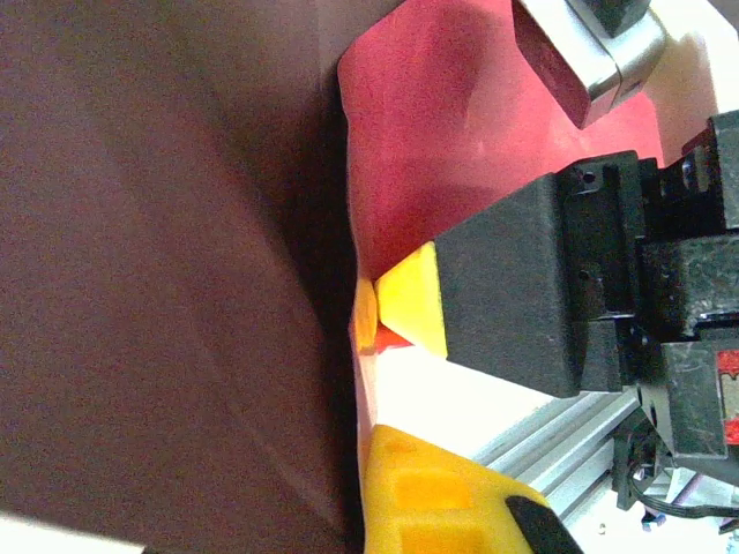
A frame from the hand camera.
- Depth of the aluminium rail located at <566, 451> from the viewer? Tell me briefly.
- Somewhere near 28.6 centimetres.
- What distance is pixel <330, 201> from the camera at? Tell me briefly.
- It's roughly 15.1 centimetres from the lens.
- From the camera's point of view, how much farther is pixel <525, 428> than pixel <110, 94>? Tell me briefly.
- My estimate is 14.4 centimetres.
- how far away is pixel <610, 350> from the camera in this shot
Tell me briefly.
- Approximately 12.0 centimetres.
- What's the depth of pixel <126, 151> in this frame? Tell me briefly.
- 11.1 centimetres.
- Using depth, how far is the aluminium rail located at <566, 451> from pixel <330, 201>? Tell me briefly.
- About 23.6 centimetres apart.
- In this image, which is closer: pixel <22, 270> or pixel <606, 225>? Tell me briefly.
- I'd say pixel <22, 270>.
